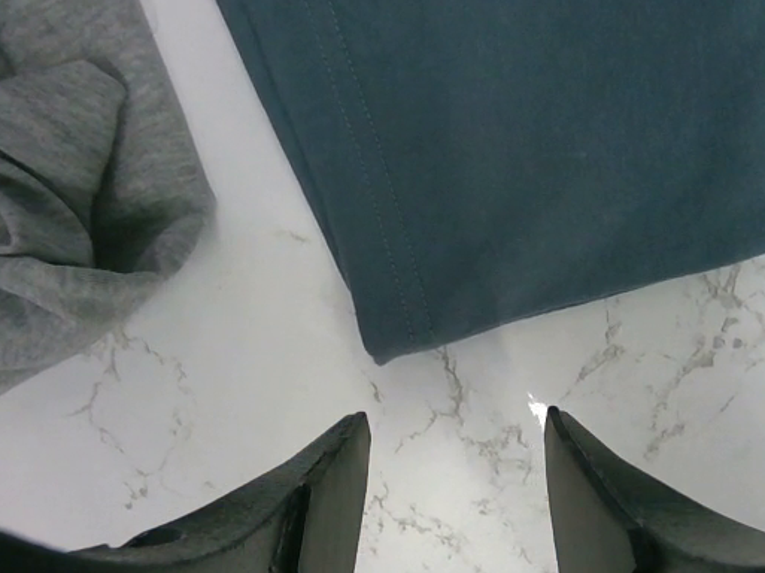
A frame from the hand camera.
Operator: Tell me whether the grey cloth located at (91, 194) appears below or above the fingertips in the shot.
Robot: Above
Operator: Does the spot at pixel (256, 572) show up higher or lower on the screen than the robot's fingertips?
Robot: Lower
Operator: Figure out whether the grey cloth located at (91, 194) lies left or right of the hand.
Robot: Left
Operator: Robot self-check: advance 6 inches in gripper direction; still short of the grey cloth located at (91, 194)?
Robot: Nope
